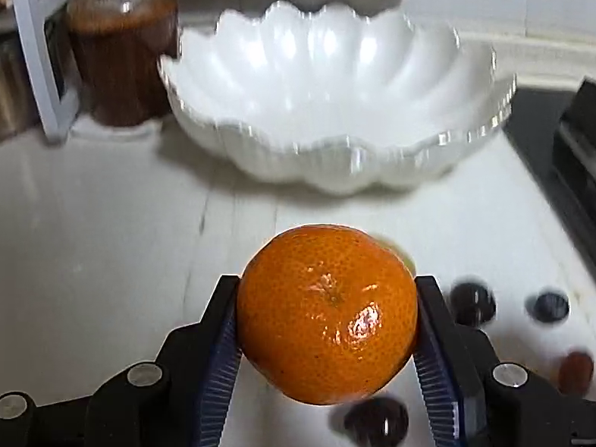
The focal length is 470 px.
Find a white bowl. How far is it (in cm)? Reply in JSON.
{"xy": [333, 99], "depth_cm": 44.3}
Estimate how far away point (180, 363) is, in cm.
7.7
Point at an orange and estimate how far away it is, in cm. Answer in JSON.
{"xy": [324, 308], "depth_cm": 9.5}
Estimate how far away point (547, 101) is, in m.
0.47
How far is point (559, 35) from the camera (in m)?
0.53
